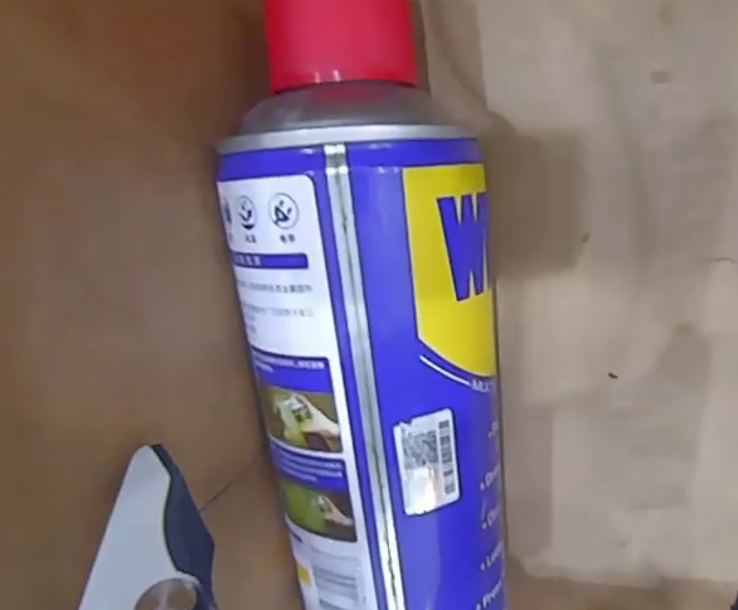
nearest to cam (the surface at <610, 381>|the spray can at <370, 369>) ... the spray can at <370, 369>
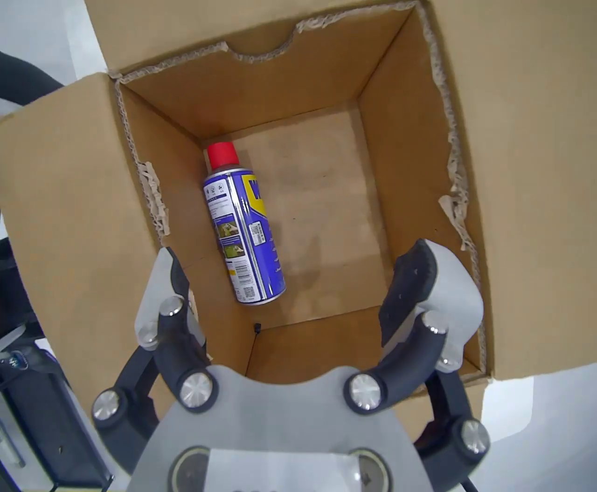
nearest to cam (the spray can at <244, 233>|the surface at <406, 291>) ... the surface at <406, 291>
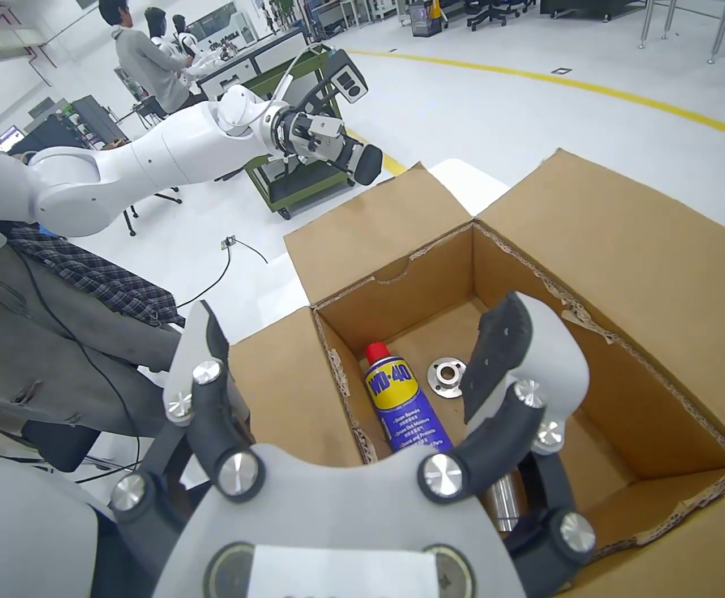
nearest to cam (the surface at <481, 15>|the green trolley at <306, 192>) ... the green trolley at <306, 192>
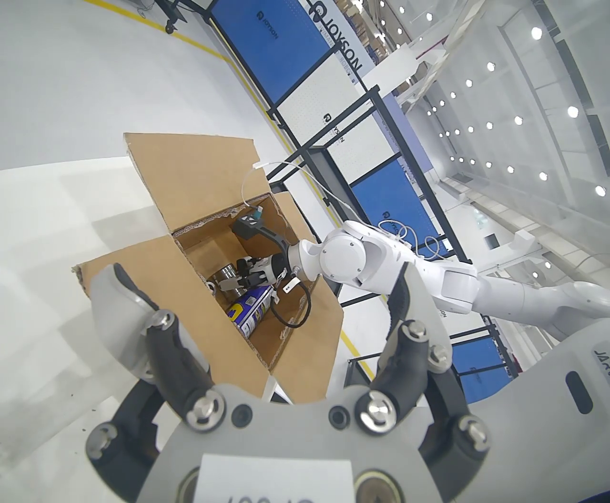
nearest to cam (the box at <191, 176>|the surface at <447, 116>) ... the box at <191, 176>
